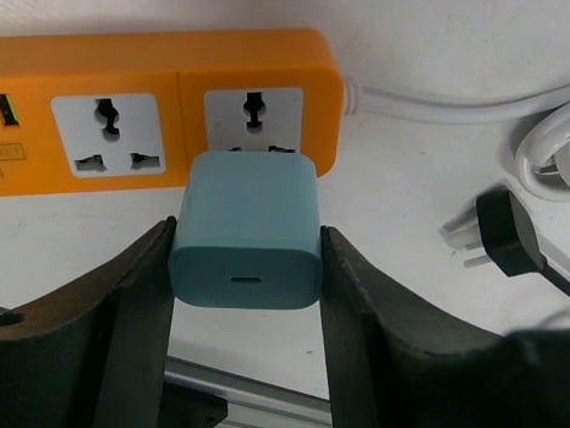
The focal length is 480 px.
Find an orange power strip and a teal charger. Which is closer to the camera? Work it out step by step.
Orange power strip: pixel (102, 113), depth ≈ 16.2 cm
Teal charger: pixel (245, 251), depth ≈ 12.4 cm
Comparison: 12.4 < 16.2
Answer: teal charger
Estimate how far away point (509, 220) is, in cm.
22.5
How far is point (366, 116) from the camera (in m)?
0.21
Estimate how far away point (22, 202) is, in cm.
21.6
